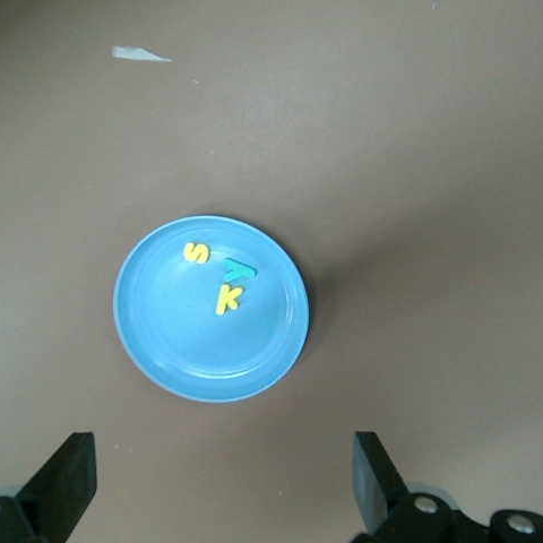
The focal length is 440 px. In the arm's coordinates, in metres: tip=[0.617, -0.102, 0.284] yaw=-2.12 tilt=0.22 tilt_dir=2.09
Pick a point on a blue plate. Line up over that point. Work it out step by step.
Blue plate: pixel (213, 313)
Going straight down, the gripper lands at: (272, 260)
Error right in the picture ≈ -0.062 m
Error up in the picture ≈ -0.058 m
Picture right, in the arm's axes = (cos(yaw), sin(yaw)) = (cos(-2.12), sin(-2.12)) = (-0.522, -0.853)
Picture up, in the arm's axes = (-sin(yaw), cos(yaw)) = (0.853, -0.522)
Move = error right × picture right + error up × picture up = -0.062 × (-0.522, -0.853) + (-0.058) × (0.853, -0.522) = (-0.017, 0.083) m
Goal = tip + move = (0.617, -0.102) + (-0.017, 0.083) = (0.600, -0.019) m
Distance to move = √((-0.017)² + 0.083²) = 0.085 m
Lined up before the move (within 0.02 m)? 0.085 ≥ 0.02, so no
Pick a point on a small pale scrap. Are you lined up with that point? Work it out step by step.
Small pale scrap: pixel (130, 53)
Going straight down, the gripper lands at: (272, 260)
Error right in the picture ≈ -0.132 m
Error up in the picture ≈ 0.195 m
Picture right, in the arm's axes = (cos(yaw), sin(yaw)) = (cos(-2.12), sin(-2.12)) = (-0.522, -0.853)
Picture up, in the arm's axes = (-sin(yaw), cos(yaw)) = (0.853, -0.522)
Move = error right × picture right + error up × picture up = -0.132 × (-0.522, -0.853) + 0.195 × (0.853, -0.522) = (0.235, 0.011) m
Goal = tip + move = (0.617, -0.102) + (0.235, 0.011) = (0.852, -0.091) m
Distance to move = √(0.235² + 0.011²) = 0.235 m
Lined up (within 0.02 m)? 0.235 ≥ 0.02, so no
